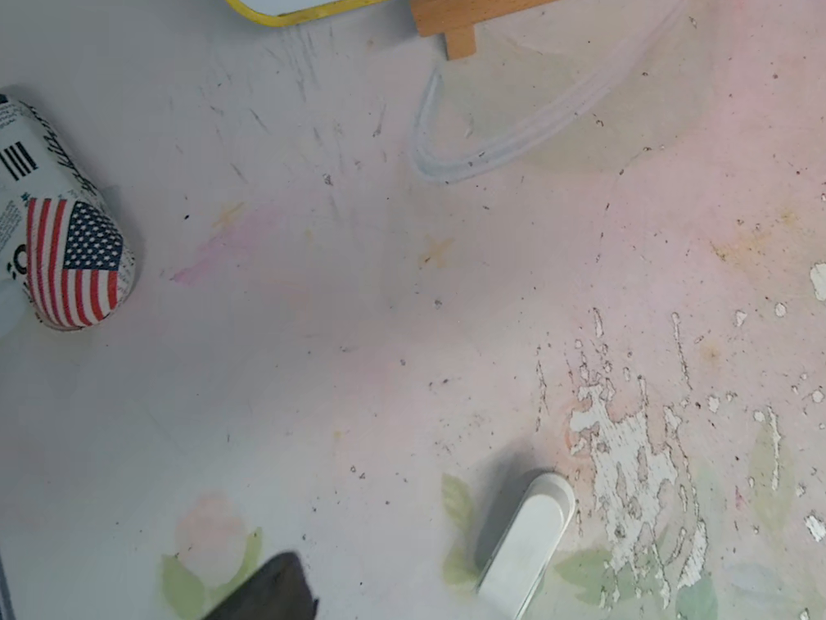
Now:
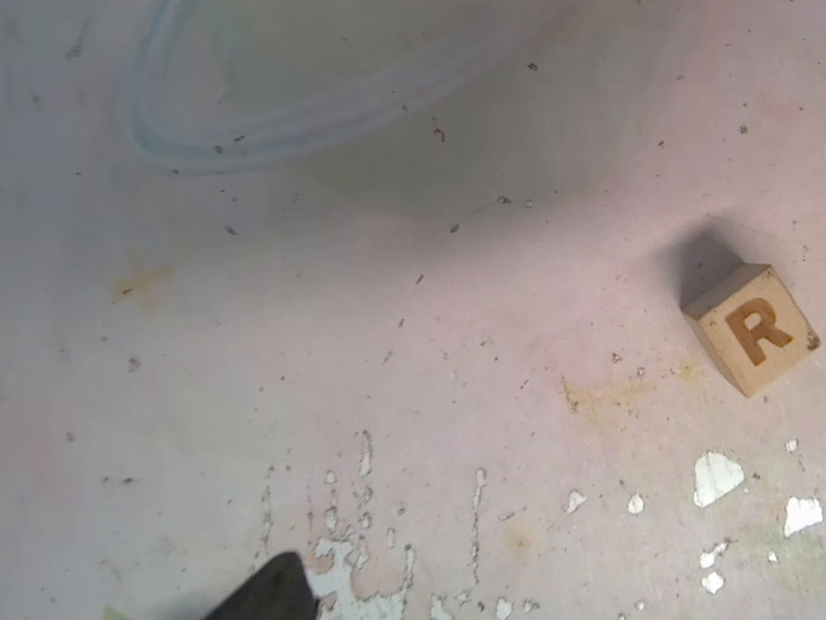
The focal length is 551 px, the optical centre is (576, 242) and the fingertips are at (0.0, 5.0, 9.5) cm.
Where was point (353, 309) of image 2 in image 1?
[570, 234]
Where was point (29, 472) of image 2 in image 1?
[378, 393]
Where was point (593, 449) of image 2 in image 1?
[742, 281]
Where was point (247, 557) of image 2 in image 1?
[533, 413]
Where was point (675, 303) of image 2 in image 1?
[766, 181]
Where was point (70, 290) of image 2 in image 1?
[391, 268]
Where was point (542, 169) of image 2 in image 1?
[665, 126]
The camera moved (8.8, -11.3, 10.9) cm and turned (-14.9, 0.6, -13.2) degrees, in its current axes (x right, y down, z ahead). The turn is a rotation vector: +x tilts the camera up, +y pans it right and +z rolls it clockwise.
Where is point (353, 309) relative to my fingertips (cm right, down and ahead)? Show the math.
In image 1: (570, 234)
Lens distortion: small
With the camera's turn undone = (570, 234) rotated by (14.9, -0.6, 13.2) degrees = (583, 86)
Parallax in x = 583 − 353 = 230 px
Pixels from centre = 583 − 576 = 7 px
Depth = (focal length × move right − pixels from centre × move ahead) ÷ parallax = (551 × 8.8 − 7 × 10.9) ÷ 230 = (4848.8 − 76.3) ÷ 230 = 4772.5 ÷ 230 = 20.8 cm
Right of the camera ≈ -8.4 cm
Down from the camera ≈ 2.3 cm
Offset = (right, down, depth) − fingertips = (-8.4, 2.3, 20.8) − (0.0, 5.0, 9.5) = (-8.4, -2.7, 11.3) cm
If I closed now, would that point be between the fingertips? no
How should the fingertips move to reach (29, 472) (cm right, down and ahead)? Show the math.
In image 1: (378, 393)
Lens distortion: small
With the camera's turn undone = (378, 393) rotated by (14.9, -0.6, 13.2) degrees = (364, 199)
Parallax in x = 364 − 29 = 335 px
Pixels from centre = 364 − 576 = -212 px
Depth = (focal length × move right − pixels from centre × move ahead) ÷ parallax = (551 × 8.8 − (-212) × 10.9) ÷ 335 = (4848.8 − (-2310.8)) ÷ 335 = 7159.6 ÷ 335 = 21.4 cm
Right of the camera ≈ -21.3 cm
Down from the camera ≈ 8.3 cm
Offset = (right, down, depth) − fingertips = (-21.3, 8.3, 21.4) − (0.0, 5.0, 9.5) = (-21.3, 3.3, 11.9) cm
If I closed now, would that point be between the fingertips? no
